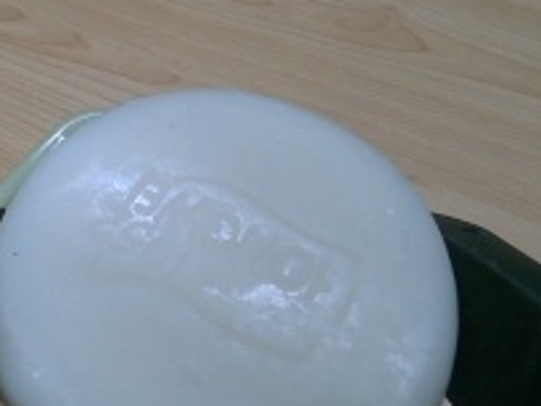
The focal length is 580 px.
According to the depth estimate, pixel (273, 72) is 23.7 cm from the camera.
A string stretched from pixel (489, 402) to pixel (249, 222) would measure 4.0 cm.
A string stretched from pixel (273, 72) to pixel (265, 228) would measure 17.0 cm.
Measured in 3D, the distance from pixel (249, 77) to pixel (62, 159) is 16.3 cm.
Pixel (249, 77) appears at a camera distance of 23.5 cm.
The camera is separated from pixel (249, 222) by 7.7 cm.
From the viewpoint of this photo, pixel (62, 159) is 8.0 cm away.
